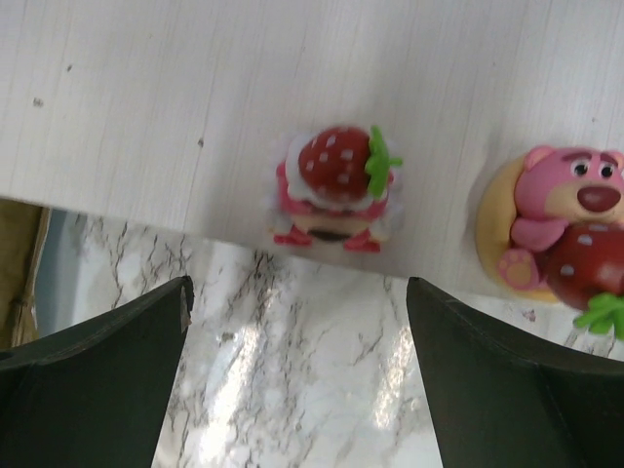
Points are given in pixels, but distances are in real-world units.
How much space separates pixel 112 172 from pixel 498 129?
0.169m

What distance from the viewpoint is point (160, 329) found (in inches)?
4.71

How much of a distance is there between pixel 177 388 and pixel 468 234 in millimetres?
189

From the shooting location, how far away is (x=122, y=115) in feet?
0.545

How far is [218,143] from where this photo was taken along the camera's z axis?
0.166 metres

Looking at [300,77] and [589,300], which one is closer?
[589,300]

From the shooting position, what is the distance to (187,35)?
0.543 ft

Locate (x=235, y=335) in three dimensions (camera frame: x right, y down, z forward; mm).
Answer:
(-48, 59, 231)

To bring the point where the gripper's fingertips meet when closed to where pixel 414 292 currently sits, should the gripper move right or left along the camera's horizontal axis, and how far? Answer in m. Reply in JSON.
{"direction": "right", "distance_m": 0.043}

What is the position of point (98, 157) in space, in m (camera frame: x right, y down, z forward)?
(-0.095, -0.036, 0.166)

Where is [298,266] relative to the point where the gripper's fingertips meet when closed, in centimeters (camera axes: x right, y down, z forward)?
(-0.3, -0.2, 8.2)

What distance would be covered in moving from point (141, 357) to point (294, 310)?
0.427 ft

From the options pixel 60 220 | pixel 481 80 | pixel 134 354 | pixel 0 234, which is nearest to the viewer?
pixel 134 354

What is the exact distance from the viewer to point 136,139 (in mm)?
166

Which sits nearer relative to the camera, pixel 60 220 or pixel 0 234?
pixel 0 234

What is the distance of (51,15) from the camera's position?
0.166 metres

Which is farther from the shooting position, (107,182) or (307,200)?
(107,182)

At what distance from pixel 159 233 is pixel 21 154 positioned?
81 millimetres

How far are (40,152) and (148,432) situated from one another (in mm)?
132

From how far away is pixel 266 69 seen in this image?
0.165m

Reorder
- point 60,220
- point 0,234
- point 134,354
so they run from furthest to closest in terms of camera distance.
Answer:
point 60,220, point 0,234, point 134,354

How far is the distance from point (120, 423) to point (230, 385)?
14.3cm

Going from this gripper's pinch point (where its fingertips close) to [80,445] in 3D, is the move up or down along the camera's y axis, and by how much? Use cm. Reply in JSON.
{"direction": "down", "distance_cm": 2.5}

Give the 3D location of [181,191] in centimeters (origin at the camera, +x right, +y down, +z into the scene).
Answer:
(-5.8, -2.1, 16.6)

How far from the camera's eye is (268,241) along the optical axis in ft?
0.545

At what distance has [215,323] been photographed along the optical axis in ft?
0.759

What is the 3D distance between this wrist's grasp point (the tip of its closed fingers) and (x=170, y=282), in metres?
0.047
